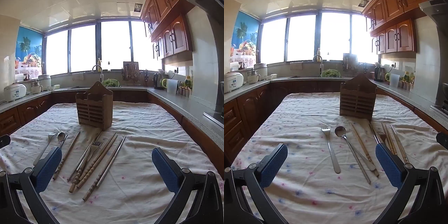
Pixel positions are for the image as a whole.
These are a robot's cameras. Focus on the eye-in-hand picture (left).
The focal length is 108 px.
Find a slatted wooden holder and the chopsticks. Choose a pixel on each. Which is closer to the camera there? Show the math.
Slatted wooden holder: pixel (95, 108), depth ≈ 41.1 cm
Chopsticks: pixel (96, 162), depth ≈ 25.4 cm
Depths: 25.4 < 41.1
Answer: chopsticks
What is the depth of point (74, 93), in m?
1.50
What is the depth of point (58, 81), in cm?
204.4
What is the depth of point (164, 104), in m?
0.76
